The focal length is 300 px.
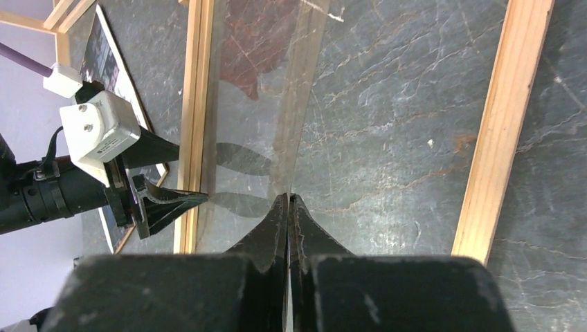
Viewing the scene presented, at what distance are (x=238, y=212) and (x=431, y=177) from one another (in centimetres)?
21.2

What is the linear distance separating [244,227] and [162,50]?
0.292 m

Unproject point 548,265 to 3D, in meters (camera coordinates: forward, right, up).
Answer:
(0.168, 0.145, -0.056)

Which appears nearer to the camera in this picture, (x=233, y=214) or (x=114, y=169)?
(x=114, y=169)

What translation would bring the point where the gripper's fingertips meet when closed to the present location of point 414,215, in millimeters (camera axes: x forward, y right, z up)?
(65, 89, -18)

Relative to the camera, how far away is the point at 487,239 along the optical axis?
181 millimetres

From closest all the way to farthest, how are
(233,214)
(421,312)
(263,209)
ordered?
1. (421,312)
2. (263,209)
3. (233,214)

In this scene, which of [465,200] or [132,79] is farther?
[132,79]

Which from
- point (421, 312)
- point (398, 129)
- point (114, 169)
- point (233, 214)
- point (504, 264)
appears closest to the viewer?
point (421, 312)

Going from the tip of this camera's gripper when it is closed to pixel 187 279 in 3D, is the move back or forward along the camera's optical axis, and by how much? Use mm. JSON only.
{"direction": "back", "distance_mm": 118}

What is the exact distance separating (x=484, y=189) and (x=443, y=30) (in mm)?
106

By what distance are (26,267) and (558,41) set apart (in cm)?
102.4

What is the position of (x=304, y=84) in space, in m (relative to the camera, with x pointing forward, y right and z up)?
(0.270, 0.012, 0.075)

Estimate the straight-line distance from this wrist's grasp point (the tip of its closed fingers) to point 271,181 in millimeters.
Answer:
156

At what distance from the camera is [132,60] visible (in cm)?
49.8

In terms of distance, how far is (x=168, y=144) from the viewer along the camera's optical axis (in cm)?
36.0

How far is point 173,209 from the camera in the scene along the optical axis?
33.4 centimetres

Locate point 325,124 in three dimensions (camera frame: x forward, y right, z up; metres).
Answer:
(0.259, 0.029, 0.037)

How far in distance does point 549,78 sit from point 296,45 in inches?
7.37

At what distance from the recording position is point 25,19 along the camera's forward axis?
69.3cm

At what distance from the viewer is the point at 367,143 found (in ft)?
0.769

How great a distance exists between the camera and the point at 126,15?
1.651 feet

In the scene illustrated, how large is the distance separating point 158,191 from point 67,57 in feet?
2.224

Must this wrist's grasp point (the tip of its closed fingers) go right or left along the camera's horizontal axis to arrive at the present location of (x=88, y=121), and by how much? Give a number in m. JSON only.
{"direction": "left", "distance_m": 0.151}

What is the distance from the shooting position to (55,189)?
0.848 ft

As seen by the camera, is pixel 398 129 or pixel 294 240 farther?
pixel 398 129

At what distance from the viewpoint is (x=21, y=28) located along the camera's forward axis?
0.700 m
